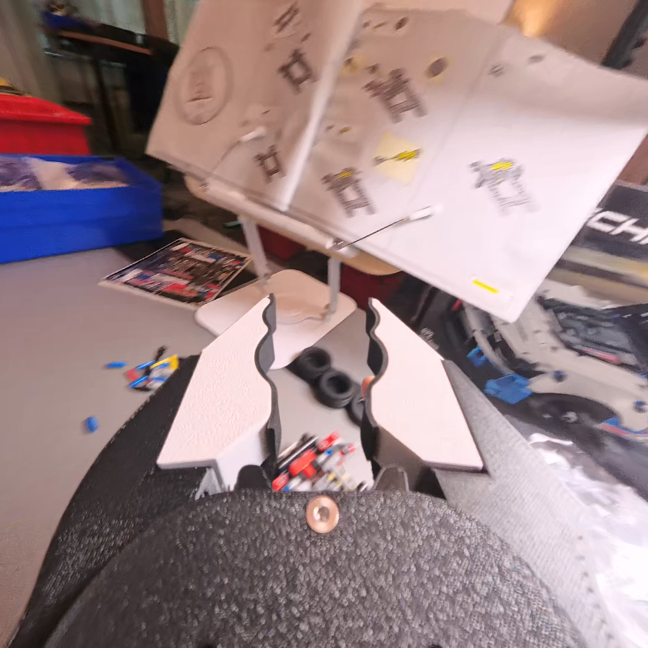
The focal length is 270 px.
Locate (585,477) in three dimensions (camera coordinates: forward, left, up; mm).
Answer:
(259, -249, -146)

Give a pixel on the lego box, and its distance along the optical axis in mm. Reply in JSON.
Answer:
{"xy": [578, 343], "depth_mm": 265}

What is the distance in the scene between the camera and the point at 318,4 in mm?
244

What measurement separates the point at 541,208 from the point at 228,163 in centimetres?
32.1

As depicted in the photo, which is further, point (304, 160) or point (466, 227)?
point (304, 160)

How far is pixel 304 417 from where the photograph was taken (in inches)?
11.83

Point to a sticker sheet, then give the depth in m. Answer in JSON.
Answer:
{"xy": [179, 273], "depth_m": 0.468}

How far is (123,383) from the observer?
293 millimetres

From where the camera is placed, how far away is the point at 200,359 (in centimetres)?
9.1

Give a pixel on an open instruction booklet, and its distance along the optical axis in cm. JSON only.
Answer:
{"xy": [421, 140], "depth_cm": 23.4}

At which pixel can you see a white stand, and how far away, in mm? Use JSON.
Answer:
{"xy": [298, 315], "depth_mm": 424}

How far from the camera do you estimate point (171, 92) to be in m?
0.35

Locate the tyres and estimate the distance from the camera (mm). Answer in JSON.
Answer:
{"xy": [333, 385], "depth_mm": 329}

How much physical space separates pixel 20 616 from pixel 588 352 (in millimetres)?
472

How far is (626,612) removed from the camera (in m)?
0.18

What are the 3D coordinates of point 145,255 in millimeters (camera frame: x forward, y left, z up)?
(495, 324, 125)

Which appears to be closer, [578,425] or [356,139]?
[356,139]

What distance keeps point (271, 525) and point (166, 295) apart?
444mm

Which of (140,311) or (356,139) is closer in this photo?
(356,139)

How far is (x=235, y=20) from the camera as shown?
0.31 m

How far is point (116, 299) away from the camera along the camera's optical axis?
391 mm

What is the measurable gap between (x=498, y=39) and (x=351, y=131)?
124 millimetres
